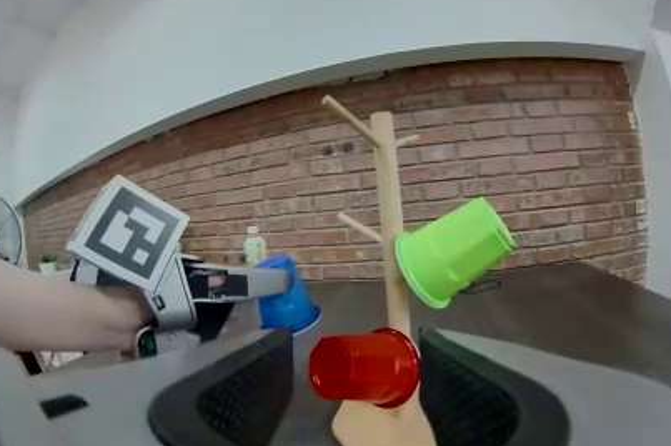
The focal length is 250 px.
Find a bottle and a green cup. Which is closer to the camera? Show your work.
Bottle: at (255, 248), depth ≈ 69.2 cm
Green cup: at (447, 255), depth ≈ 17.6 cm
Depths: 17.6 < 69.2
Answer: green cup
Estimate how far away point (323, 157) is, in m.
0.843
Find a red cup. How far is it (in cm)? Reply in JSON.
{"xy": [377, 366], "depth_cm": 17.0}
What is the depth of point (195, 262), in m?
0.180
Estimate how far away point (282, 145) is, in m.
0.880
